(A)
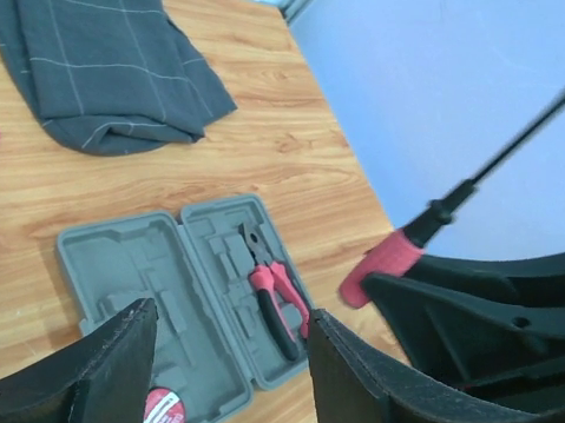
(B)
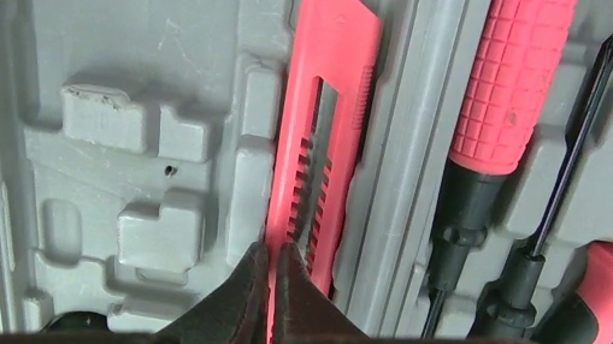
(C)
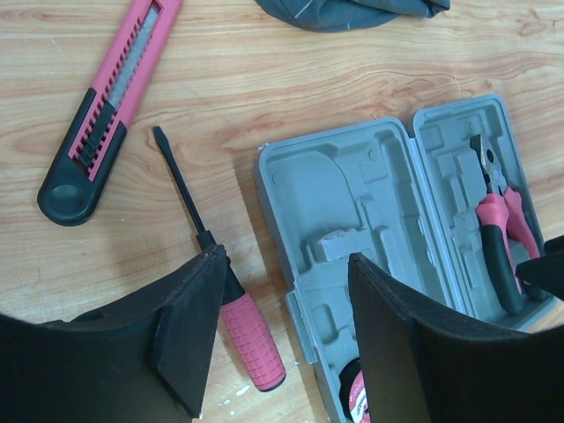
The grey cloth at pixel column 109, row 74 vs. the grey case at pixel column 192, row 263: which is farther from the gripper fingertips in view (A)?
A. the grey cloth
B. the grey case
A.
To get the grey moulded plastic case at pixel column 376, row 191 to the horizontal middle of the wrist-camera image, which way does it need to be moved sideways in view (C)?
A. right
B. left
B.
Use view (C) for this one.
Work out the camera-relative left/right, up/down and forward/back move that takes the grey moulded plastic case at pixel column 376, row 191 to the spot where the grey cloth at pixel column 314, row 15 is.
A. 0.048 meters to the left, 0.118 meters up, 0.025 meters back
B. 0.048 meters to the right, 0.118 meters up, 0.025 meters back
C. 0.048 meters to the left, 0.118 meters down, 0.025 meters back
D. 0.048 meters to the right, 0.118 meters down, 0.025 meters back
A.
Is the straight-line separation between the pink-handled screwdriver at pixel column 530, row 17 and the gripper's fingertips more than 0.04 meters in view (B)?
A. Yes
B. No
A.
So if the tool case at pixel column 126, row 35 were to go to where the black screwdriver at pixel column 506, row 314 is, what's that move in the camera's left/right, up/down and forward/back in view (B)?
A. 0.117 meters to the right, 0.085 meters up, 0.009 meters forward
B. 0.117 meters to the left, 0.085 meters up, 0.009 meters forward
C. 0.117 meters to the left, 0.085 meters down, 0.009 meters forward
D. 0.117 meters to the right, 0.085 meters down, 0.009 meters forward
D.
